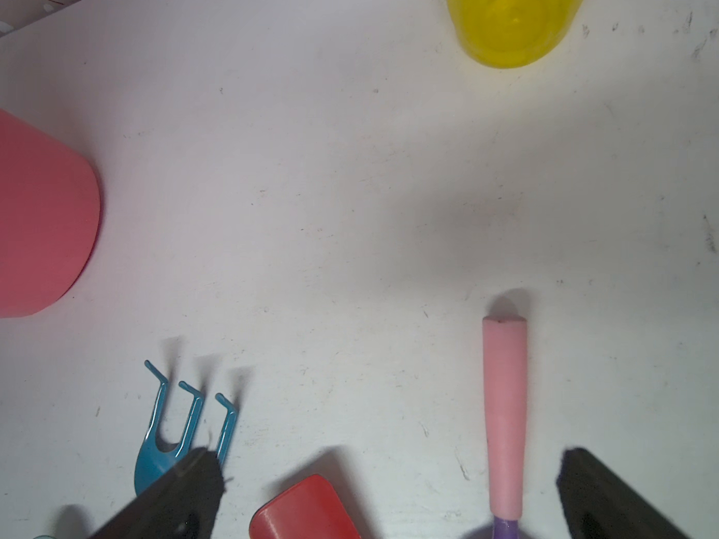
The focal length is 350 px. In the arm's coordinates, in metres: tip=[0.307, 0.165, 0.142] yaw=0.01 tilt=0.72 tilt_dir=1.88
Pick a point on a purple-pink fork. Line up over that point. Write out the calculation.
Purple-pink fork: at (503, 417)
Where the gripper would land: (445, 398)
Gap right in the picture ≈ 0.034 m
Gap up in the picture ≈ -0.005 m
Picture right, in the arm's axes = (cos(yaw), sin(yaw)) = (cos(0.01), sin(0.01)) = (1.000, 0.010)
Picture up, in the arm's axes = (-sin(yaw), cos(yaw)) = (-0.010, 1.000)
Move = gap right × picture right + gap up × picture up = 0.034 × (1.000, 0.010) + (-0.005) × (-0.010, 1.000) = (0.034, -0.005) m
Target = tip + move = (0.307, 0.165) + (0.034, -0.005) = (0.341, 0.160) m
Length of the move = √(0.034² + (-0.005)²) = 0.034 m
Already lined up (within 0.02 m)? 0.034 ≥ 0.02, so no
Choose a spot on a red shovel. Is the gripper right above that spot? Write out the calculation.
Red shovel: at (317, 524)
Where the gripper would land: (445, 398)
Gap right in the picture ≈ -0.080 m
Gap up in the picture ≈ -0.071 m
Picture right, in the arm's axes = (cos(yaw), sin(yaw)) = (cos(0.01), sin(0.01)) = (1.000, 0.010)
Picture up, in the arm's axes = (-sin(yaw), cos(yaw)) = (-0.010, 1.000)
Move = gap right × picture right + gap up × picture up = -0.080 × (1.000, 0.010) + (-0.071) × (-0.010, 1.000) = (-0.079, -0.072) m
Target = tip + move = (0.307, 0.165) + (-0.079, -0.072) = (0.228, 0.093) m
Length of the move = √((-0.079)² + (-0.072)²) = 0.107 m
Lined up (within 0.02 m)? 0.107 ≥ 0.02, so no
